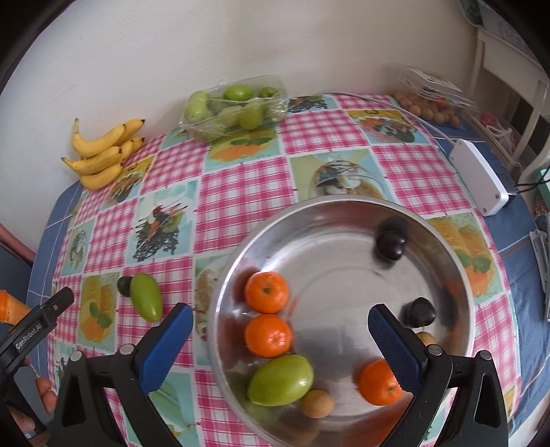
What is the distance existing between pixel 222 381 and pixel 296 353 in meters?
0.068

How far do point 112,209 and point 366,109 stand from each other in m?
0.507

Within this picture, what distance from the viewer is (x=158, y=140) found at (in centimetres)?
37.4

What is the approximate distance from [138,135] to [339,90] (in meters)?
0.464

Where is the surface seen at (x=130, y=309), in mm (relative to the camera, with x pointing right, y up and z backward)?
(-184, -83, -206)

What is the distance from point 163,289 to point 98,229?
0.726 ft

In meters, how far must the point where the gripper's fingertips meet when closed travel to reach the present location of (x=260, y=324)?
0.039

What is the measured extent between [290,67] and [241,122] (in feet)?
0.565

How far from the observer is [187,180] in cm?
28.2

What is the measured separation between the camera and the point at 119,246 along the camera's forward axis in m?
0.253

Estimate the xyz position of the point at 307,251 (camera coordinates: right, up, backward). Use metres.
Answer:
(0.027, -0.008, -0.204)

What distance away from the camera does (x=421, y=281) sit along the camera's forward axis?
0.170 meters

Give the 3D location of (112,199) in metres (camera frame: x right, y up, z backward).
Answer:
(-0.319, 0.083, -0.307)

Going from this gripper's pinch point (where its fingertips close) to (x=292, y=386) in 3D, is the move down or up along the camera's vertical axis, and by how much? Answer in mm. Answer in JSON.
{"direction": "down", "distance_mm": 67}

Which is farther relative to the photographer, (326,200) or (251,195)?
(251,195)

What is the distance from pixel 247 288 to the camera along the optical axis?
17.2 cm

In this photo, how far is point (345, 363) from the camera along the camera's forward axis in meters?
0.154

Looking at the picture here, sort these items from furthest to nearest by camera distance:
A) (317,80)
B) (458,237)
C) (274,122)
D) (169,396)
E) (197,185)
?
(317,80), (274,122), (197,185), (458,237), (169,396)

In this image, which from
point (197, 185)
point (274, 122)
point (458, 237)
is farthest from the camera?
point (274, 122)

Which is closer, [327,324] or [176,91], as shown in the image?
[327,324]

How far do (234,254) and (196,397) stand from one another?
0.149m

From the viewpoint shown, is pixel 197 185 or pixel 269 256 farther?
pixel 197 185

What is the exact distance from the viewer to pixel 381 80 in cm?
31.5

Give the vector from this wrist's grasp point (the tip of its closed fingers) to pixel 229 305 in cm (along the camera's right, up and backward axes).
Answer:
(-4.3, -1.7, -4.2)

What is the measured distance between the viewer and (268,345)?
147mm

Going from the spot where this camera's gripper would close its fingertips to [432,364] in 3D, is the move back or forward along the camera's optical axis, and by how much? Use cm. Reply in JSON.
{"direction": "back", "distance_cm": 7.6}

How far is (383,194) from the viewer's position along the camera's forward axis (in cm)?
22.4
